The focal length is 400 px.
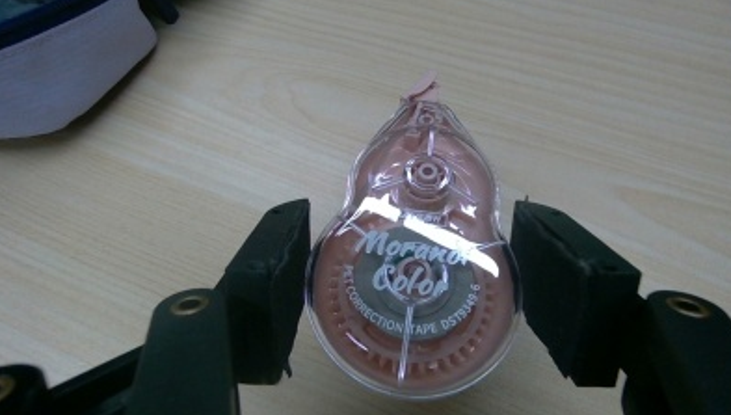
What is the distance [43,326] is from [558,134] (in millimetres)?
223

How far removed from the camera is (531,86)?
0.660 feet

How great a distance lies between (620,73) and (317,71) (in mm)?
157

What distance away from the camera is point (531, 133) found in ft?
0.613

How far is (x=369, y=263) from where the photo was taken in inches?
3.21

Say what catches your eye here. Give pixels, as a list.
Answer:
- clear pink correction tape dispenser (413, 280)

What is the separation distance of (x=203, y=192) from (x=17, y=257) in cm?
7.3

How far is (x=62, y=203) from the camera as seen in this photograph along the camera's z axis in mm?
172

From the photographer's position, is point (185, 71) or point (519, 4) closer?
point (185, 71)

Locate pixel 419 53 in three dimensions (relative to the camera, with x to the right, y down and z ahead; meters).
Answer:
(0.029, -0.083, 0.214)

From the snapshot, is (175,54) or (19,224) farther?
(175,54)

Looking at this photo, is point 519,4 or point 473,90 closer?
point 473,90

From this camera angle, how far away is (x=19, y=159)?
0.601 feet

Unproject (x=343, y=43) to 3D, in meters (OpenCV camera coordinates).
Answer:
(-0.012, -0.089, 0.219)

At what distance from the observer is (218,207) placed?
0.170m

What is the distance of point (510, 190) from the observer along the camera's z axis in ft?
0.563

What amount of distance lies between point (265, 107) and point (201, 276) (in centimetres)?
8.7

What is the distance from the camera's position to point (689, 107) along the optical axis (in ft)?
0.630
